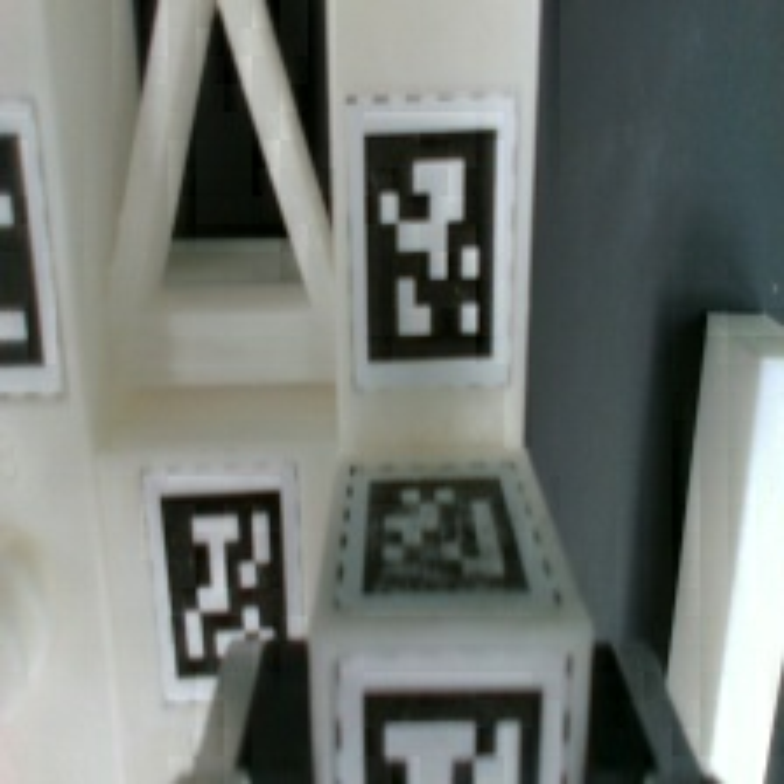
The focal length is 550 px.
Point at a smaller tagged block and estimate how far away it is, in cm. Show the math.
Location: (225, 565)
Endpoints: (154, 587), (298, 578)
Apparent size = √((298 − 154)² + (587 − 578)²) = 144 px
Actual size ≈ 2.6 cm
Distance from the camera = focal length × actual size ÷ apparent size = 550 × 2.6 ÷ 144 = 9.9 cm
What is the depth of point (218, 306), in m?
0.100
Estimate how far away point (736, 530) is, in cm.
17.1
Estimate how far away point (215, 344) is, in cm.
10.1
